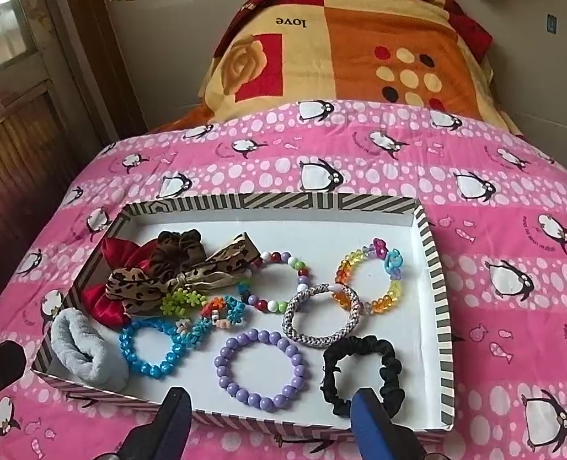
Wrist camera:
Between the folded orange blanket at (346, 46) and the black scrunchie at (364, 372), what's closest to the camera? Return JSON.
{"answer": "black scrunchie"}
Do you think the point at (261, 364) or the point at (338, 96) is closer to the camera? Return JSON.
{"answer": "point at (261, 364)"}
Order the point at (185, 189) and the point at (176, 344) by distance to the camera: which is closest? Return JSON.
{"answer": "point at (176, 344)"}
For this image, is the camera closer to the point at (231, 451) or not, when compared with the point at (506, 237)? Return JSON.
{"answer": true}
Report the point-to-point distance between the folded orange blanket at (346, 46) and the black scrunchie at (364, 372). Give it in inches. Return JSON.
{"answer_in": 20.9}
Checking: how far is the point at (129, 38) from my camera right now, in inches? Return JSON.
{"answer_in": 27.2}
